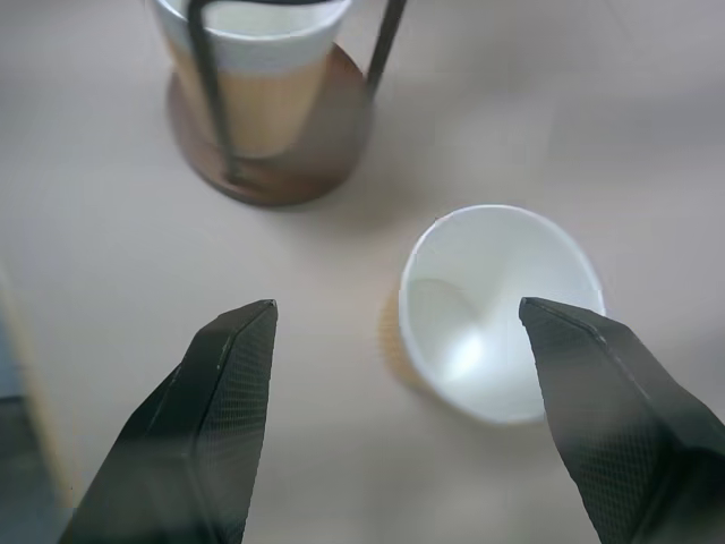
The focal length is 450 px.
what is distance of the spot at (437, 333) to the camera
Looks like 22.5 cm.
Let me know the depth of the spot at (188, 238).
The depth is 21.8 cm.
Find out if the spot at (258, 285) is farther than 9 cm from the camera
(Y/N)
Y
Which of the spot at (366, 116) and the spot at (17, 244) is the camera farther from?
The spot at (366, 116), it's more distant.
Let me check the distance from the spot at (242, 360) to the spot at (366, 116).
Close to 19.7 cm.
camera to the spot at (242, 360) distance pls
7.7 cm from the camera.
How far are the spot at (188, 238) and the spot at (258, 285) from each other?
Around 4.1 cm, point to point.
